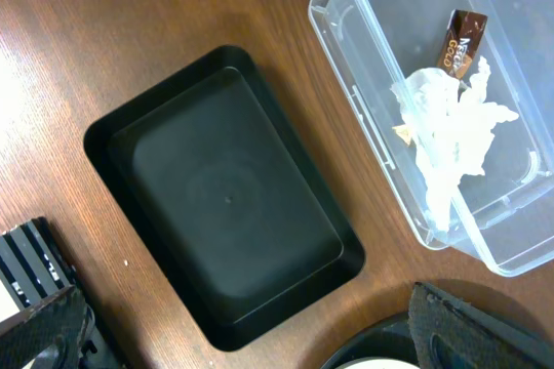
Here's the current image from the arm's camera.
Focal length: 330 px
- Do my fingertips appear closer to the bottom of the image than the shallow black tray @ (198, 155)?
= yes
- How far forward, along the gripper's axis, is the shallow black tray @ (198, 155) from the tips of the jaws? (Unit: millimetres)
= 269
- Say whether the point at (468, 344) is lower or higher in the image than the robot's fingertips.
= lower
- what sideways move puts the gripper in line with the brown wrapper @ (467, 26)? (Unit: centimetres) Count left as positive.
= -23.3
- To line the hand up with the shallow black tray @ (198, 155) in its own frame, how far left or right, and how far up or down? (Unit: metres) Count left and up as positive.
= [+0.056, -0.058]
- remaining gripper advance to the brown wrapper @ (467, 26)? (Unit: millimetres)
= 324
